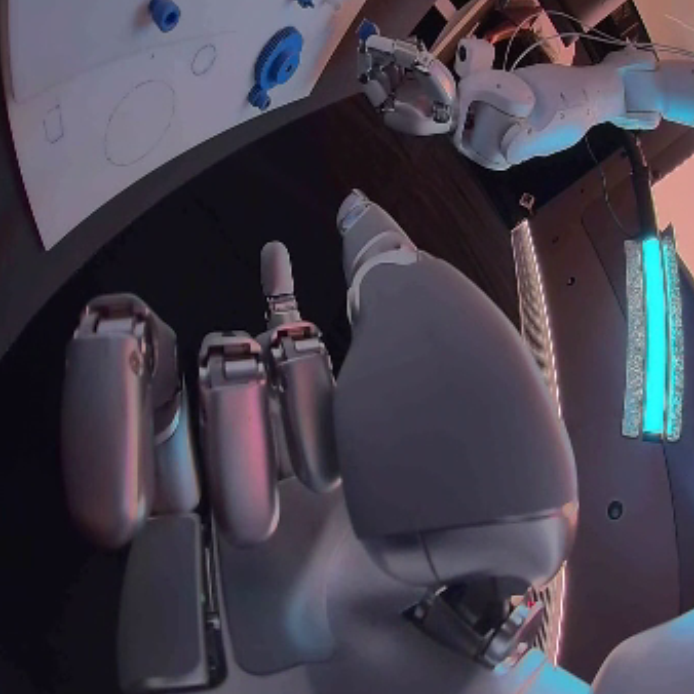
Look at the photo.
What's the z-distance of point column 528, row 245 from the camera in centimeters? A rough figure will do. Digits only. 218
Camera-to-gear @ column 276, row 64 range in centimeters? A rough figure will do. Digits only. 21
camera distance: point column 265, row 126 less than point column 319, row 52? Yes or no? no
i need the depth for point column 575, row 185
Report lengths in centimeters. A rough figure will do. Digits only. 191
i need the depth for point column 565, row 360
Report lengths in centimeters. A rough figure will do. Digits only. 134
Which is closer to the camera if you compare point column 403, row 23 and point column 230, row 60? point column 230, row 60
